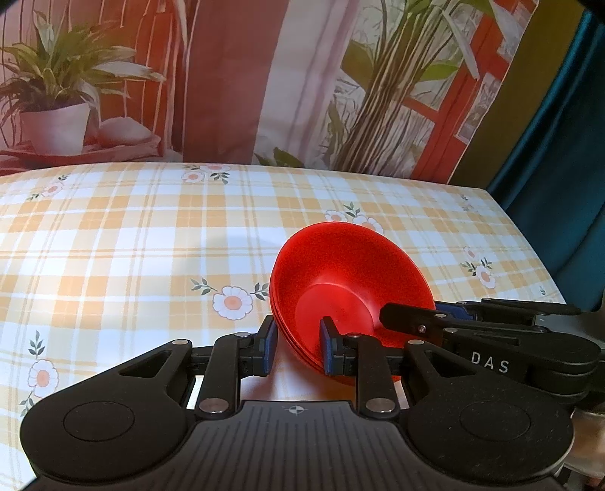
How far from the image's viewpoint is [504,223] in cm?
44.6

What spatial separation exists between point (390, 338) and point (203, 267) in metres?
0.164

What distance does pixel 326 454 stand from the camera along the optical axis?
0.148 ft

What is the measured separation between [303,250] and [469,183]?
60.8 centimetres

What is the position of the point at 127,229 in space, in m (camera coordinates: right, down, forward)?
(-0.165, -0.025, 0.239)

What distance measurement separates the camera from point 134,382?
6.3 cm

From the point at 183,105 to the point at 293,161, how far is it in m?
0.204

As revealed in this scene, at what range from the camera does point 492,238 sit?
0.392m

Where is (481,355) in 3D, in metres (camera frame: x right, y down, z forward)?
(0.091, 0.049, 0.110)

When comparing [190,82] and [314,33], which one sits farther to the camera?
[190,82]

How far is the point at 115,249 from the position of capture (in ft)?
0.728

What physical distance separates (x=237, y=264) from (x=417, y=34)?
15.83 inches

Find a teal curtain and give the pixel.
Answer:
[560,151]

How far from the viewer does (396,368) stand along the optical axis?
3.63 inches

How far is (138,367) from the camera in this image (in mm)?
74

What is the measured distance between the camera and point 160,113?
0.343 m

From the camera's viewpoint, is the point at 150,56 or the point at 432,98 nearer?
the point at 150,56

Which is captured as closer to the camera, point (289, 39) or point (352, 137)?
point (289, 39)
